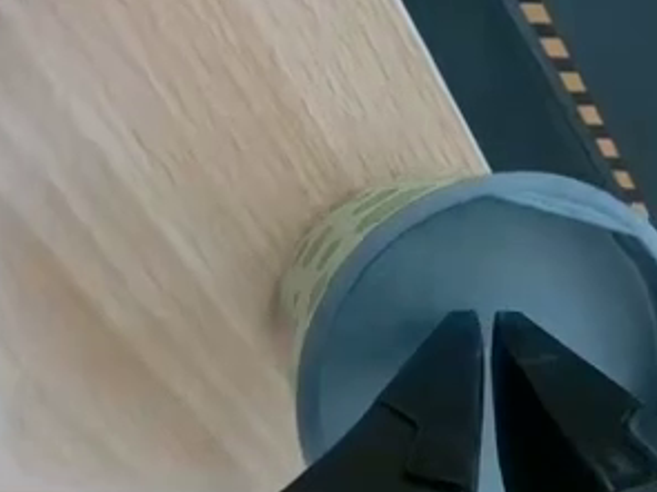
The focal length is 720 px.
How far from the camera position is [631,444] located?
2.51 inches

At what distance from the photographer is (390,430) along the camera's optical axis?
0.227ft

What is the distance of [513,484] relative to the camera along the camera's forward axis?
3.43 inches

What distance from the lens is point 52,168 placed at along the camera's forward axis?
15.2 centimetres

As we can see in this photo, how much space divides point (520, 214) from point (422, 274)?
2.1 centimetres

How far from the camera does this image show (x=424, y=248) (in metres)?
0.127

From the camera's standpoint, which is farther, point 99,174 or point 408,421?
point 99,174

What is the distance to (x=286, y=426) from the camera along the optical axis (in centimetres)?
16.4

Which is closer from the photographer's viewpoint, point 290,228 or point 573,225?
point 573,225

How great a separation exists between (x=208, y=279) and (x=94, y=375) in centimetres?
3.0

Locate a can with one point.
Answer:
(488,310)

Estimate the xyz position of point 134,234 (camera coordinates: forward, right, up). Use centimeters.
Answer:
(15.5, -3.9, 0.2)

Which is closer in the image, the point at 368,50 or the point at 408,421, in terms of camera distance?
the point at 408,421

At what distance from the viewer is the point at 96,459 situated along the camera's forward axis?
0.524 feet

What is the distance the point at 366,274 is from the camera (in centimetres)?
12.6

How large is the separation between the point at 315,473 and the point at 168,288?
10.0 cm

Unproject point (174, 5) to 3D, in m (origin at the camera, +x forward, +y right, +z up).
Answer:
(0.151, -0.030, 0.049)

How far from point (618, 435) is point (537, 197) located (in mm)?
63
